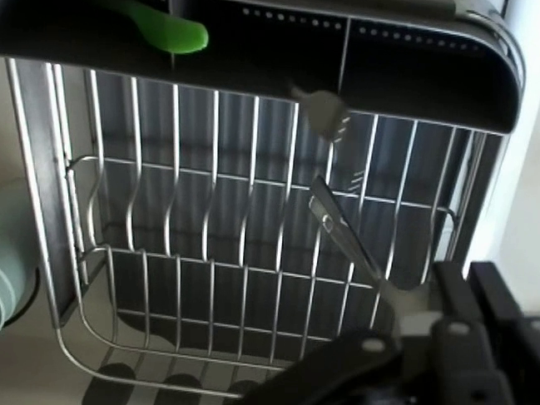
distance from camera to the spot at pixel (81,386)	62.7 cm.
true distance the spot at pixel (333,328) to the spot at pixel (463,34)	34.0 cm.
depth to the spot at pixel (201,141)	50.5 cm.
